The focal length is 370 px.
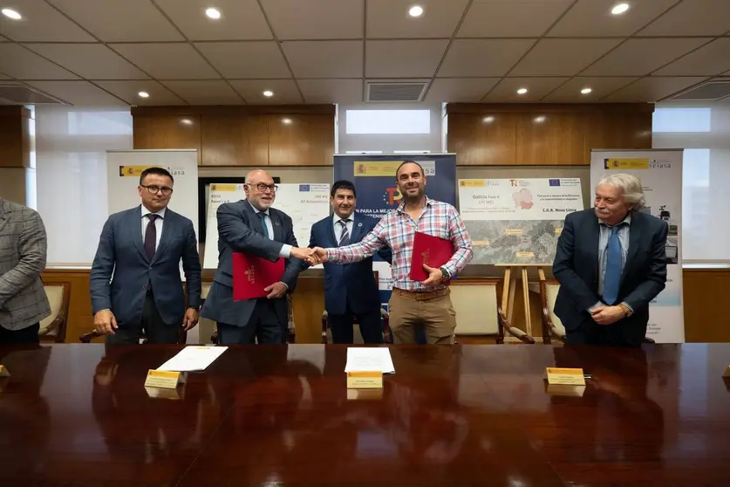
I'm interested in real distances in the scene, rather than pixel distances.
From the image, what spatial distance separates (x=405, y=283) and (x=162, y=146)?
3744 millimetres

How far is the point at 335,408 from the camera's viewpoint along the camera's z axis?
1028 mm

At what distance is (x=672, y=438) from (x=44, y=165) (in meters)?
6.25

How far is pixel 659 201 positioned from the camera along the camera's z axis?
166 inches

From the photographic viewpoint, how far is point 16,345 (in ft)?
5.48

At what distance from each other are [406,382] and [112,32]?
130 inches

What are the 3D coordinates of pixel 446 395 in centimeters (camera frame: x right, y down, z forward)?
(24, 45, 111)

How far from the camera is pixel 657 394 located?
1129 mm

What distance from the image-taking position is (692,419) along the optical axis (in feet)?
3.21

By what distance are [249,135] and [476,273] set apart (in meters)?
3.20

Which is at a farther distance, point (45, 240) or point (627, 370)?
point (45, 240)

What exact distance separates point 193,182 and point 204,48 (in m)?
1.58

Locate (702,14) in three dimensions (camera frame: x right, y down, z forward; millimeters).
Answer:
(2366, -1605, 2611)

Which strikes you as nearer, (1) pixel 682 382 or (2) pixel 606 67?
(1) pixel 682 382

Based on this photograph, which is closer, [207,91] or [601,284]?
[601,284]

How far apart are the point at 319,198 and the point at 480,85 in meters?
2.11

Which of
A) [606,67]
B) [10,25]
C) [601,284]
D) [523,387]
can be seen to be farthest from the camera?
[606,67]

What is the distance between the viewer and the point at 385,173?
413 cm

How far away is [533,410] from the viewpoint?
1.02 metres

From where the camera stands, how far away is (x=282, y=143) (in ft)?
14.5

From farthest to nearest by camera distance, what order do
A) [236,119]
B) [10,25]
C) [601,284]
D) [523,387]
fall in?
[236,119] → [10,25] → [601,284] → [523,387]

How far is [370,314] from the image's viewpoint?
2678mm

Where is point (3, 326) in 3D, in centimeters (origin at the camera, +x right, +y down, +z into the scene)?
(-195, 45, 201)
